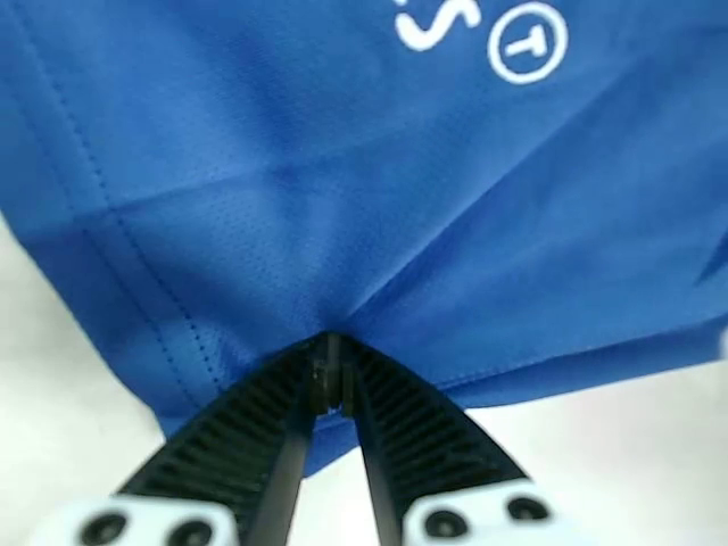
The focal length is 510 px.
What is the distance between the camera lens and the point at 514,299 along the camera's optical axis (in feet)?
0.398

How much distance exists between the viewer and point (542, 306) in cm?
12.3

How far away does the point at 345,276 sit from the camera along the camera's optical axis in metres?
0.111

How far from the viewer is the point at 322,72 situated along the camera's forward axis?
92 mm

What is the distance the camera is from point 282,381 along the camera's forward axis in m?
0.102

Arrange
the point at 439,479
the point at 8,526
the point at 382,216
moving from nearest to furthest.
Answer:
the point at 439,479 → the point at 382,216 → the point at 8,526

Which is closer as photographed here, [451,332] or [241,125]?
[241,125]

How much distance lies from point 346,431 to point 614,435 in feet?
0.219

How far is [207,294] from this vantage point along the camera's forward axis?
0.106 meters

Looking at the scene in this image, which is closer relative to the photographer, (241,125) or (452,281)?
(241,125)

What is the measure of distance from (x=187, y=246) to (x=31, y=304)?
0.039 meters

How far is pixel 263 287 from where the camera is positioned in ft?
0.345

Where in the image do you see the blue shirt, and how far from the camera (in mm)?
(341,171), 101 mm

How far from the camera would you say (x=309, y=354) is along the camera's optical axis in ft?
0.363

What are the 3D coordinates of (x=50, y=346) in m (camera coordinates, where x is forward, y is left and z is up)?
(0.113, 0.069, -0.016)

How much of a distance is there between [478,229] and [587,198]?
0.083 feet

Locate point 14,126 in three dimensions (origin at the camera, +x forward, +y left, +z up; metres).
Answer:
(0.089, 0.061, 0.025)

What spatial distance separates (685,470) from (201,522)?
0.126 metres
